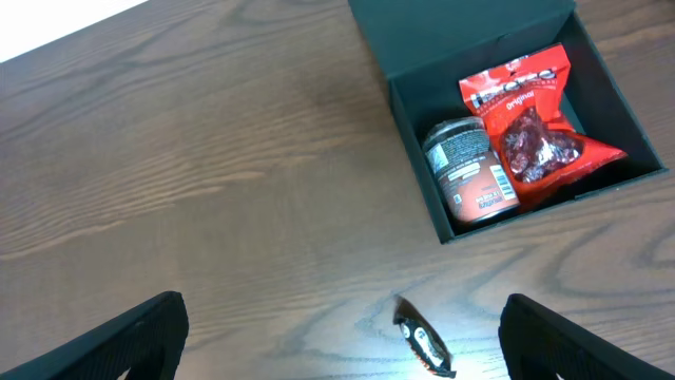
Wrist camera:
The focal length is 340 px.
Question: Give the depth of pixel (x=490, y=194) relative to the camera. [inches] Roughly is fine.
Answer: 13 in

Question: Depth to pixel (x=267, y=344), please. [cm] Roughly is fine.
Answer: 41 cm

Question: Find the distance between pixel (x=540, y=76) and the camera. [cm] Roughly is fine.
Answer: 38 cm

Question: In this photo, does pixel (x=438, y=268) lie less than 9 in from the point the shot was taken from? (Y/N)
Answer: N

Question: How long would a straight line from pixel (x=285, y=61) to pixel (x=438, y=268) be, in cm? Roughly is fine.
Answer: 34 cm

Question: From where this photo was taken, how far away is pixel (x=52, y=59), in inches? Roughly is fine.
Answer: 22 in

